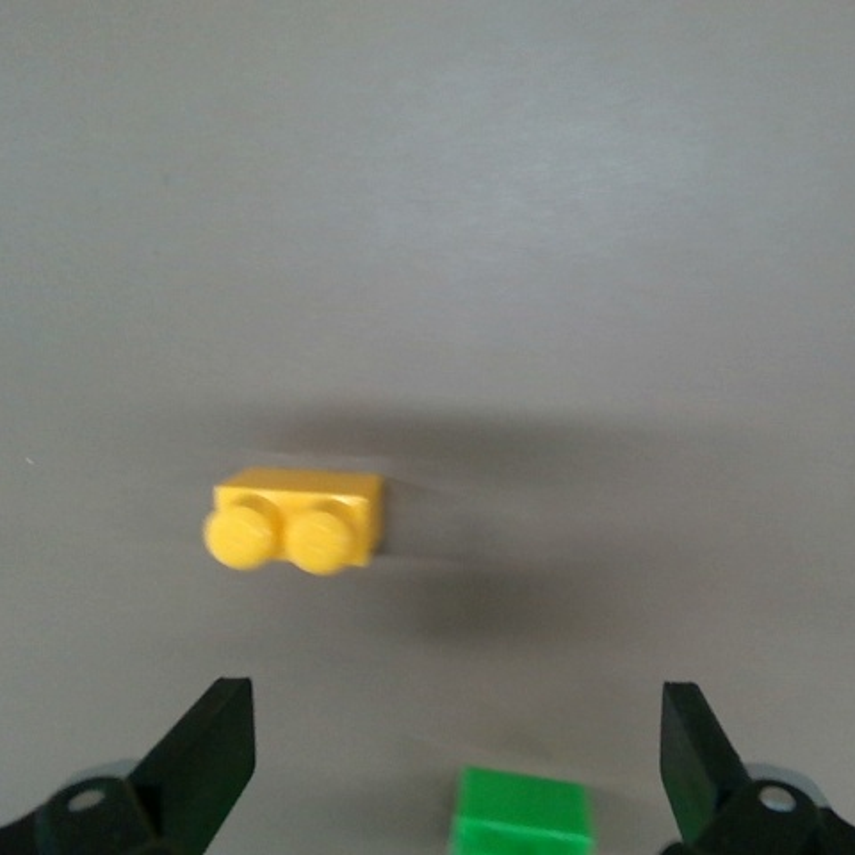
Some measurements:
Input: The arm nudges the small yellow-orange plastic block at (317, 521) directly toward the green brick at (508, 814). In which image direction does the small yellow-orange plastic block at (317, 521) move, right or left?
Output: right
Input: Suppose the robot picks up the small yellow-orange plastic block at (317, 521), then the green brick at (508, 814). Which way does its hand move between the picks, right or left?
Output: right
